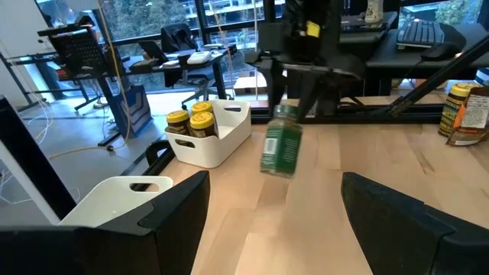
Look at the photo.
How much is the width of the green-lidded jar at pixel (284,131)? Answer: ~2.0 inches
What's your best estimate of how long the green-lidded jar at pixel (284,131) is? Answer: ~4.1 inches
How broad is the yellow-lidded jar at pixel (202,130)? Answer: ~1.9 inches
